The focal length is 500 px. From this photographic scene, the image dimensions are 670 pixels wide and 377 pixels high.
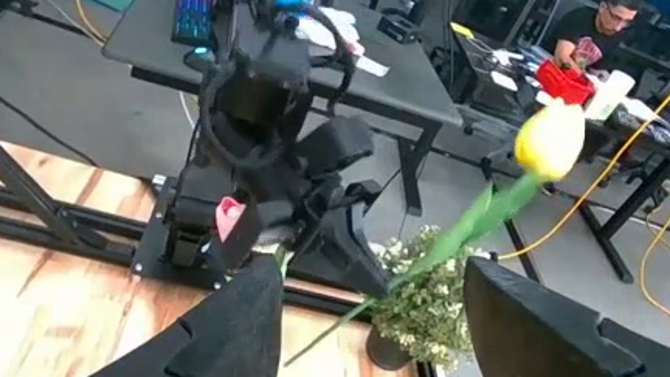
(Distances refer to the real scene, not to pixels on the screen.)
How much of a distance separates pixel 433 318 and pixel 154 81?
737 mm

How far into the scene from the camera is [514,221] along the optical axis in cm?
288.3

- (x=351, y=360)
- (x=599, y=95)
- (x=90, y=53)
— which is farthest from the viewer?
(x=90, y=53)

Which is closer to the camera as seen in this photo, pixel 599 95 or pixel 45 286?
pixel 45 286

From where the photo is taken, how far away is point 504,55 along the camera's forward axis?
247.9cm

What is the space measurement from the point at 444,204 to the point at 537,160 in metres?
2.490

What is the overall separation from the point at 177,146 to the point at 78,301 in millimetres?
1791

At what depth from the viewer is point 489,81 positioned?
2193 millimetres

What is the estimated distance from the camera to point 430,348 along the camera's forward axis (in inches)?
23.40

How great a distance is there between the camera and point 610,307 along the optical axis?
2554 millimetres

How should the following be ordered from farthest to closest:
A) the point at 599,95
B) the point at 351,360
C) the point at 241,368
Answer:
the point at 599,95
the point at 351,360
the point at 241,368

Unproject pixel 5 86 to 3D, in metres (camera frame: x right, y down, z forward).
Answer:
(-1.459, -0.453, 2.203)

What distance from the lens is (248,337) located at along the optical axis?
0.076 meters

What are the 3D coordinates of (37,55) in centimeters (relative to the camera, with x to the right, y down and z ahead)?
(-147.2, -66.1, 246.9)

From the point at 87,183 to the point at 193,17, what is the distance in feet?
1.909

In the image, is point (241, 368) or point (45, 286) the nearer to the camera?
point (241, 368)

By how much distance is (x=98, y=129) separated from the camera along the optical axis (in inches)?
87.21

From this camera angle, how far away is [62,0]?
297.0 cm

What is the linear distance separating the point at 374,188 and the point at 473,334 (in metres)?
0.367

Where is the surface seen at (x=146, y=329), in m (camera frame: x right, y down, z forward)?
(-0.235, 0.176, 0.623)

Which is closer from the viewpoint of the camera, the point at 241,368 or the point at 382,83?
the point at 241,368

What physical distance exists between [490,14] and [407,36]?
6.930ft

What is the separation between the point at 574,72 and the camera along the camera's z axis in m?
2.330
